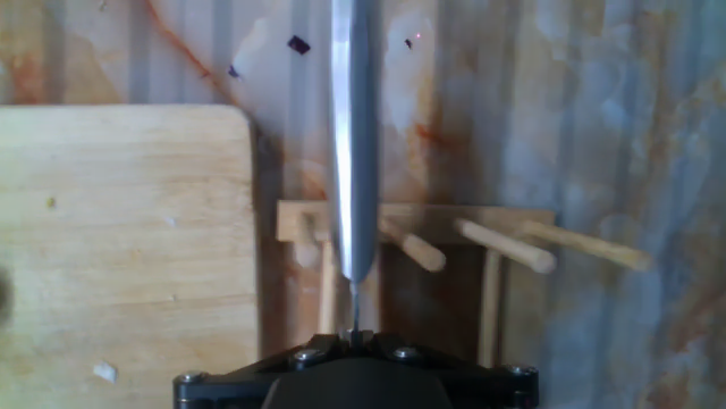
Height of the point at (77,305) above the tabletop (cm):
2
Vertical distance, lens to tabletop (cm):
28
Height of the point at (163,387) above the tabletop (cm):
2
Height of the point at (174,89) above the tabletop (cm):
0
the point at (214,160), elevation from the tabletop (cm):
2
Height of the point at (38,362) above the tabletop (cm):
2
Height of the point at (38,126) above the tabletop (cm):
2
